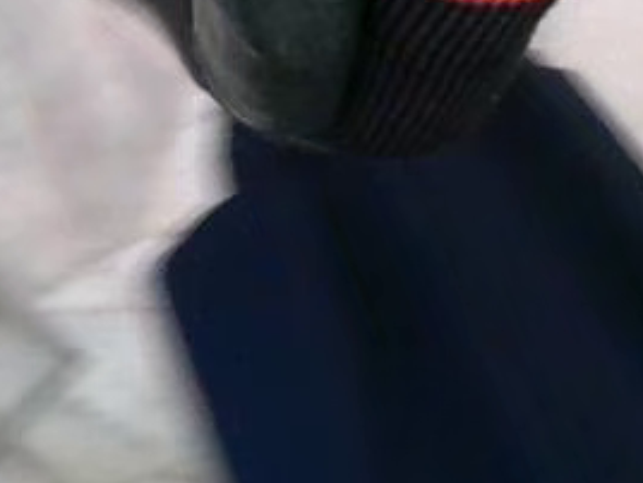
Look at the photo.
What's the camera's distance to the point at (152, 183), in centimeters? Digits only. 88.2
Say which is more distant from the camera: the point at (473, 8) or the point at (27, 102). point at (27, 102)
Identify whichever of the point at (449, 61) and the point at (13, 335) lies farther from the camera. point at (13, 335)
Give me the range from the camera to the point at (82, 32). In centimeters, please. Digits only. 78.0
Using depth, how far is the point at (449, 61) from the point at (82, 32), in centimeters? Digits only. 75.8
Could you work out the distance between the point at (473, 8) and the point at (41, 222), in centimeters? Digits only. 86.6
